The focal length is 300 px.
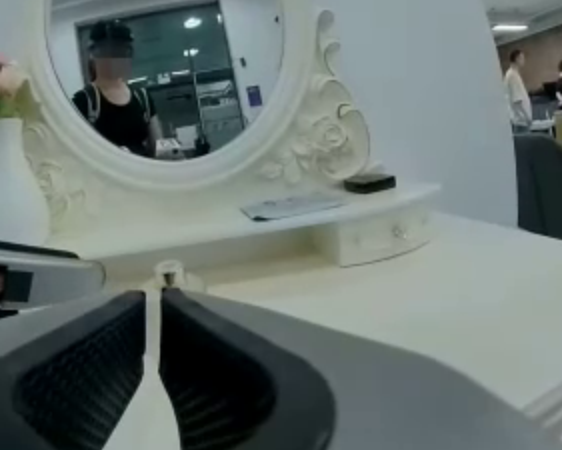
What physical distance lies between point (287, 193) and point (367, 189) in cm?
12.9

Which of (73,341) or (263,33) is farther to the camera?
(263,33)

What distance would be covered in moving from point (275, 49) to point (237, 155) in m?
0.221

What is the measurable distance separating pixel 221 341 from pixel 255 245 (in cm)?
44.8

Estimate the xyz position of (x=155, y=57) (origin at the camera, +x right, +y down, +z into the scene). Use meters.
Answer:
(-0.209, -0.299, 0.452)

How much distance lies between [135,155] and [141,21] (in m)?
0.263

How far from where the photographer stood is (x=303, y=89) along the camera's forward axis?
0.498 m

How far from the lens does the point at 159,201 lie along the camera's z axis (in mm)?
472

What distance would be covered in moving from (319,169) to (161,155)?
0.902ft

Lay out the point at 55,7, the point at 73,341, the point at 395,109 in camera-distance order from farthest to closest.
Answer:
the point at 395,109 > the point at 55,7 > the point at 73,341

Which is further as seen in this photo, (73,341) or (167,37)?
(167,37)

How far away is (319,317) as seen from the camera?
0.370 meters

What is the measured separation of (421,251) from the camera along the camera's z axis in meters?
0.498

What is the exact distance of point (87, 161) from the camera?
407 mm

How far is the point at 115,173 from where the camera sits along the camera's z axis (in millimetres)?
429

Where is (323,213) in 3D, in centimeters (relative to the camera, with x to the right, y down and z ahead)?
(5.7, -1.6, 44.3)

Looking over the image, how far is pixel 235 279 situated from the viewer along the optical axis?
47.3cm

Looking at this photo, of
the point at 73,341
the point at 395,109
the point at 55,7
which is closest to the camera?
the point at 73,341

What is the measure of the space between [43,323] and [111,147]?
0.431 metres

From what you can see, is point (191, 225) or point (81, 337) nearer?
point (81, 337)

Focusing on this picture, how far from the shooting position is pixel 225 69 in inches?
19.66

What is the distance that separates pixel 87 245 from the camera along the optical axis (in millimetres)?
371

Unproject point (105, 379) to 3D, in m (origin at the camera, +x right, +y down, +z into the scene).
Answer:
(-0.047, 0.049, 0.080)
